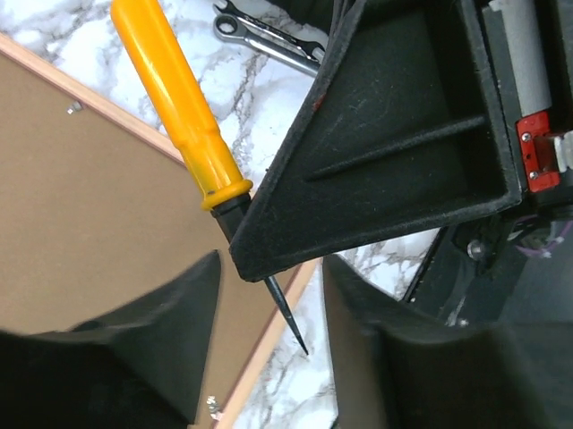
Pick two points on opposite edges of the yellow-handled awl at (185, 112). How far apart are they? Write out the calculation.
True span: about 1.5 cm
Endpoints: (164, 124), (206, 102)
Apparent span = sqrt((206 - 164)^2 + (124 - 102)^2) = 47 px
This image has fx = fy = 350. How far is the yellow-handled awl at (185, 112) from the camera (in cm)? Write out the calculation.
Distance from the camera = focal length * true span / apparent span = 350 * 1.5 / 47 = 11.2 cm
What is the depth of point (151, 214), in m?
0.364
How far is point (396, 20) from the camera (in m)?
0.091
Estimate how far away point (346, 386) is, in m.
0.093
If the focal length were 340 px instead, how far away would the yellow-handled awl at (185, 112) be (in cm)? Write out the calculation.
Distance from the camera = focal length * true span / apparent span = 340 * 1.5 / 47 = 10.9 cm
